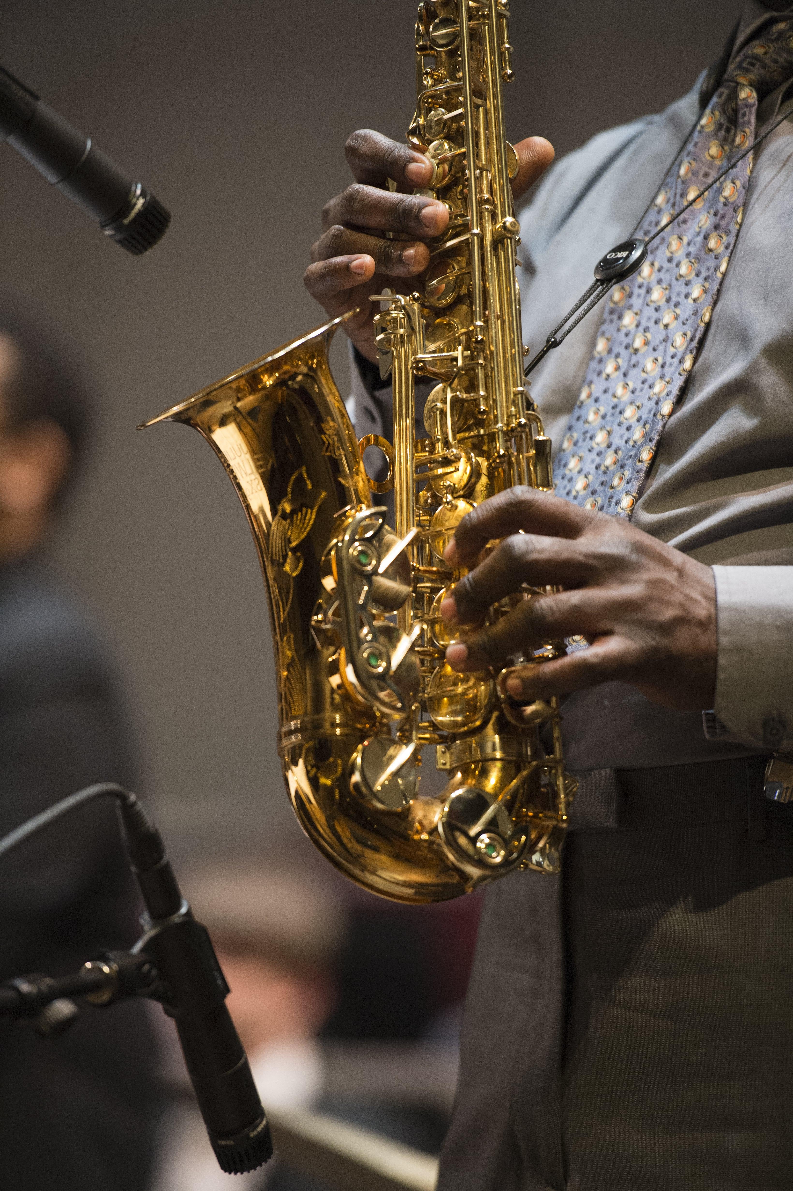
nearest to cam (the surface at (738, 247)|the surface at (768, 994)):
surface at (768, 994)
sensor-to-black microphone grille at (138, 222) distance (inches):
26.3
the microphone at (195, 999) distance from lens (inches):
23.8
